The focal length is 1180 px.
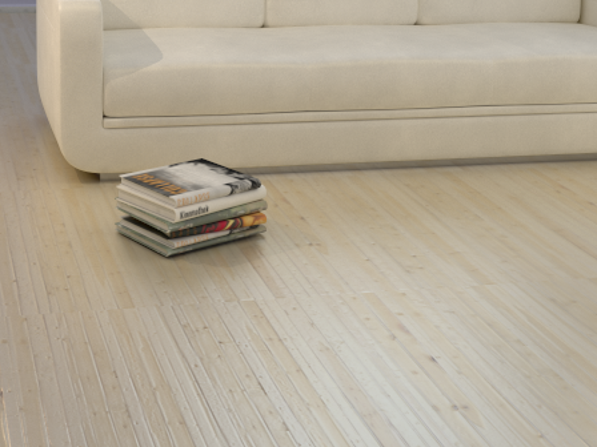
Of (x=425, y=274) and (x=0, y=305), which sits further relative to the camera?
(x=425, y=274)

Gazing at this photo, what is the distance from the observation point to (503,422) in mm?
2314

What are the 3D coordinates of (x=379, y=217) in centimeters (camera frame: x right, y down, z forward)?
(23, -2, 340)

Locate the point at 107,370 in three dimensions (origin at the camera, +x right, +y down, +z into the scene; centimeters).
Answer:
(-39, 30, 240)

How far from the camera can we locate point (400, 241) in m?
3.22

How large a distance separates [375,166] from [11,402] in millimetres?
1853

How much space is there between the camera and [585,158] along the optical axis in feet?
13.3

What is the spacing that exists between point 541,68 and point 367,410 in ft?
6.17

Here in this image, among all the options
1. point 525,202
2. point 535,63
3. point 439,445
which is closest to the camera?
point 439,445

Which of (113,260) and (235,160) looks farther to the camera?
(235,160)

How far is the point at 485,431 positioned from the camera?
7.47 ft

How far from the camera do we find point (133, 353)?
2.48 meters

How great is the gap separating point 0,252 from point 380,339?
3.33ft

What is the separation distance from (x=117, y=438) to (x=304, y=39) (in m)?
2.03

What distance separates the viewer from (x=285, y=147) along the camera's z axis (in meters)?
3.69

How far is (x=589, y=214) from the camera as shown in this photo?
3521 millimetres

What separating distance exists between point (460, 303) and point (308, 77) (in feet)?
3.53

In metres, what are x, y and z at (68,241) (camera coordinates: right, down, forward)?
(-0.60, 0.05, 3.08)

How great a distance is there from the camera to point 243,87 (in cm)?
357

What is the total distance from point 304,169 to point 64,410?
168cm

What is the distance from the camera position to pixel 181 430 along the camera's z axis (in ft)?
7.21

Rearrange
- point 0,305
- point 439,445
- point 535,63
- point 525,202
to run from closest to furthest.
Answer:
1. point 439,445
2. point 0,305
3. point 525,202
4. point 535,63

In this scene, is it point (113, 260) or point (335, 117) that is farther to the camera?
point (335, 117)
